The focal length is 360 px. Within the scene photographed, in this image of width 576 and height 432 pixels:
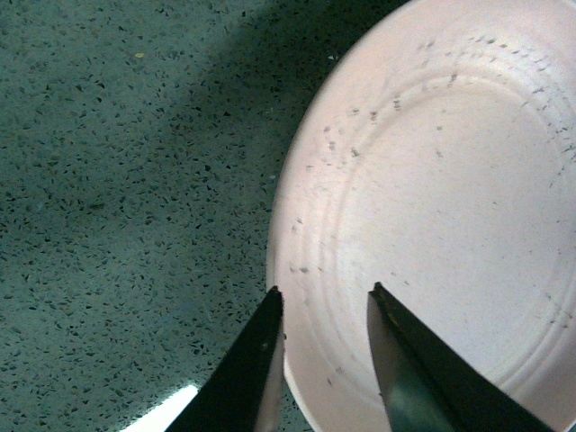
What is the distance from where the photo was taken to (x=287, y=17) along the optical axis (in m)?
0.164

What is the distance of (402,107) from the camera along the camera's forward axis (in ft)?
0.545

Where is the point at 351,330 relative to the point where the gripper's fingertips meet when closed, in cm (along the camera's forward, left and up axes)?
(6.5, -2.1, -3.0)

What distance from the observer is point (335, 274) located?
16.4cm

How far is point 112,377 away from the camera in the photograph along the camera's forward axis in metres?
0.160

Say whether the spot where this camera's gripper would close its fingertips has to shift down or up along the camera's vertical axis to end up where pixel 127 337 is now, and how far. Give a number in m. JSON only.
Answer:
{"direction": "down", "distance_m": 0.031}

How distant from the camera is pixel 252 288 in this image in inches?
6.77

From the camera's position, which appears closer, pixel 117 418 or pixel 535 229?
pixel 117 418

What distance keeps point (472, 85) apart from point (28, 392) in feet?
0.813

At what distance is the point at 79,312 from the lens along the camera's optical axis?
15.4 cm

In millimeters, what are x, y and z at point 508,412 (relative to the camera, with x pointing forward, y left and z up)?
(59, -36, -32)

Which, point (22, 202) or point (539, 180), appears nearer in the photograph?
point (22, 202)

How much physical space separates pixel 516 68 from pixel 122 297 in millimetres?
219

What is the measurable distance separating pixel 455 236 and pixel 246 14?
0.147 meters

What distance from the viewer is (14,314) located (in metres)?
0.147

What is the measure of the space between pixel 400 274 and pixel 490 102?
0.100 metres

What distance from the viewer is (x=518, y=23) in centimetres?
16.6

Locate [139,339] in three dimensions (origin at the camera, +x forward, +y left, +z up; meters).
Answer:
(0.162, 0.067, -0.054)

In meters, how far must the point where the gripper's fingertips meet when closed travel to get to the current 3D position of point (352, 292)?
0.071

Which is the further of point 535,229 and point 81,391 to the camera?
point 535,229

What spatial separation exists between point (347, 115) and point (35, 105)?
0.417ft

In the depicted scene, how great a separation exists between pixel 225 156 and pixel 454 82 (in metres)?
0.115

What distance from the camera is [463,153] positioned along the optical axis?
0.180 meters

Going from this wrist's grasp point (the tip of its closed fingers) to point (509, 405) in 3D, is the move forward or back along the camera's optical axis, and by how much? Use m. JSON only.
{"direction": "back", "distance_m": 0.041}

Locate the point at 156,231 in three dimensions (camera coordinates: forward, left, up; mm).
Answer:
(159, 58, -5)
